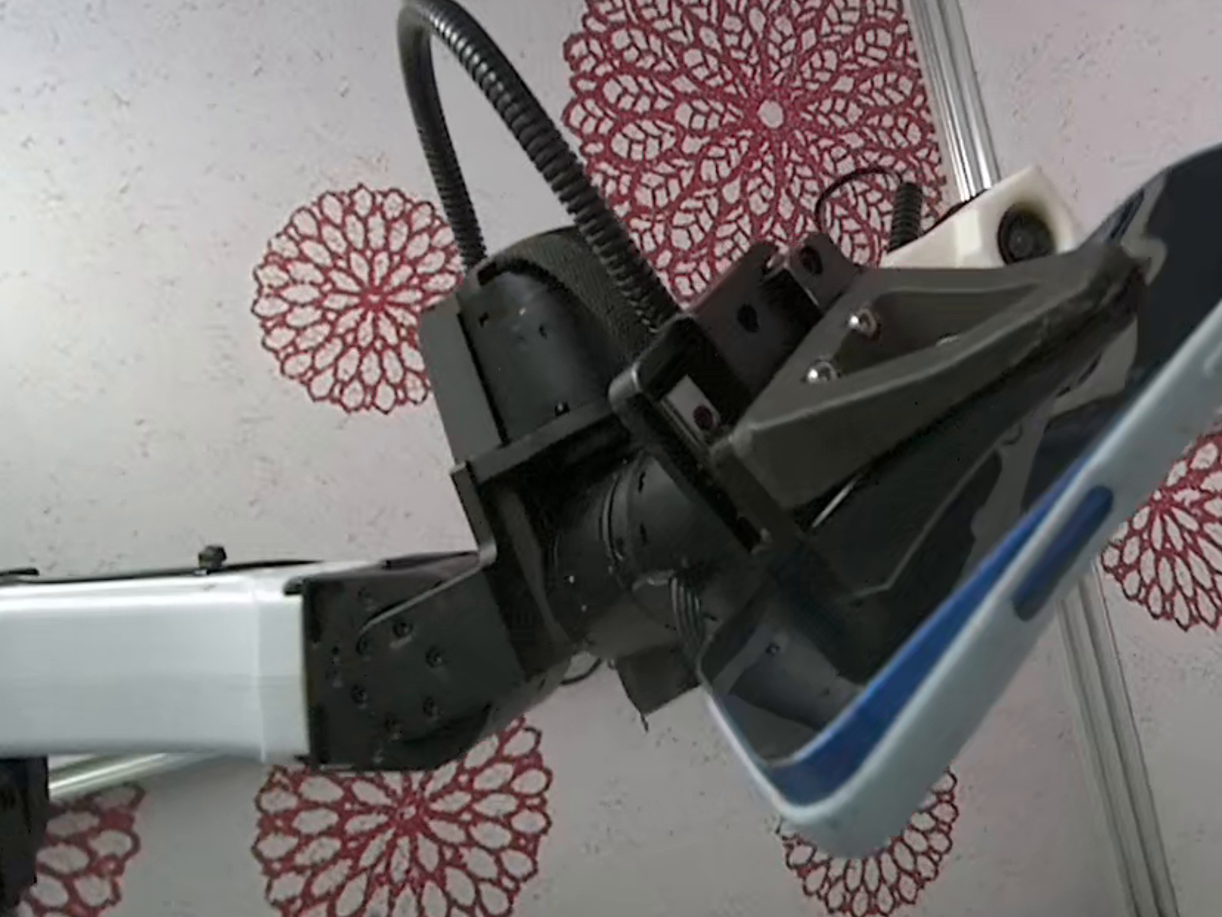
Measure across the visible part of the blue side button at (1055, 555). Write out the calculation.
True size ≈ 2.0 cm
Edges: (1015, 613), (1103, 487)
Apparent size = √((1103 - 1015)² + (613 - 487)²) = 154 px
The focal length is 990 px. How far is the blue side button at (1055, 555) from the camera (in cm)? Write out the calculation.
Distance from the camera = focal length × true size / apparent size = 990 × 2.0 / 154 = 12.9 cm
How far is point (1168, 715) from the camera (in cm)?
86.0
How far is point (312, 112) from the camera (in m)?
0.782
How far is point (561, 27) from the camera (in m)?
0.859
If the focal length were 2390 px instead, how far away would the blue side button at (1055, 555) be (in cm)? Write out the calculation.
Distance from the camera = focal length × true size / apparent size = 2390 × 2.0 / 154 = 31.0 cm
